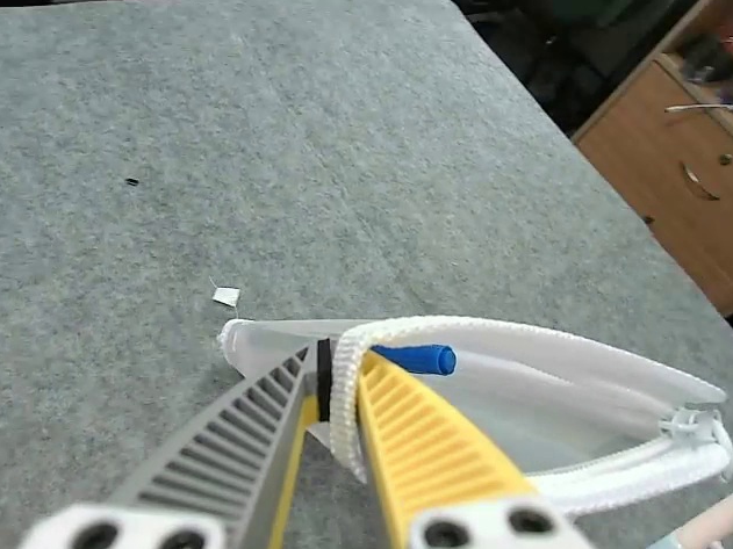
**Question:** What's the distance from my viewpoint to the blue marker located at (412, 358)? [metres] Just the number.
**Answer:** 0.144

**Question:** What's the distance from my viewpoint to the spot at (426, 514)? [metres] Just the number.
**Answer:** 0.078

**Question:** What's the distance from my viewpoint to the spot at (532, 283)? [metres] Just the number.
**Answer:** 0.433

